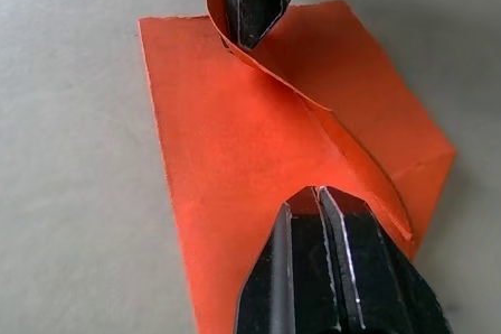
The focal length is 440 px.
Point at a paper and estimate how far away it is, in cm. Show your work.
Location: (318, 109)
Opposite edges: (173, 207), (453, 151)
Apparent size = sqrt((453 - 173)^2 + (207 - 151)^2) = 286 px
Real size: about 7.8 cm
Distance from the camera = focal length * real size / apparent size = 440 * 7.8 / 286 = 12.0 cm
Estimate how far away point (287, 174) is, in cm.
11.2
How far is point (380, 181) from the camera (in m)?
0.113
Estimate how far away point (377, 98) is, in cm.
13.4
